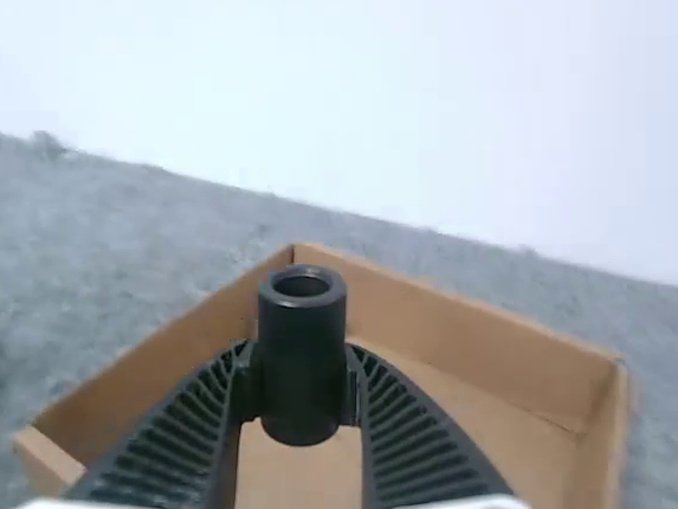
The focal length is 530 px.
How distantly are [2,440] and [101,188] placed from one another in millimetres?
266

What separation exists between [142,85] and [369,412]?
1.405ft

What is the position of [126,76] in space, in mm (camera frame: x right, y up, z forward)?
(-181, 152, 451)

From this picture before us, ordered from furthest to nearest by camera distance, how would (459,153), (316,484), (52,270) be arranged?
(459,153)
(52,270)
(316,484)

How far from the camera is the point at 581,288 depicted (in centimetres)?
38.8

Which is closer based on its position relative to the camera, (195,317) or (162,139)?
(195,317)

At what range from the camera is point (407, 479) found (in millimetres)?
84

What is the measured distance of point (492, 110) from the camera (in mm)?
382

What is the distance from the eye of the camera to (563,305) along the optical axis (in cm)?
36.9

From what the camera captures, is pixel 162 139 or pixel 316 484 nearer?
pixel 316 484

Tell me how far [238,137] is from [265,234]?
0.333ft

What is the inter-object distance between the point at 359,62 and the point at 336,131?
5.7cm

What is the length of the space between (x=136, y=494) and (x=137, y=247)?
304 millimetres

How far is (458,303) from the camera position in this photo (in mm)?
263

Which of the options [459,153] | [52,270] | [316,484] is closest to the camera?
[316,484]

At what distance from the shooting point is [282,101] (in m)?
0.423

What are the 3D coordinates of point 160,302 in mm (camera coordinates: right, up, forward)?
(-104, -28, 310)

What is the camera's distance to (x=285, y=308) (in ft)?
0.347

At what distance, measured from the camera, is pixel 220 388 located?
105 millimetres

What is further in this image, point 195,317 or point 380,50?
point 380,50

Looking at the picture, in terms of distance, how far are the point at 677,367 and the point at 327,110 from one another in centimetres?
29.1

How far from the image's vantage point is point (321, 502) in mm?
210

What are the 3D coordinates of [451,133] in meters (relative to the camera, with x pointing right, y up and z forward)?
(0.084, 0.091, 0.397)
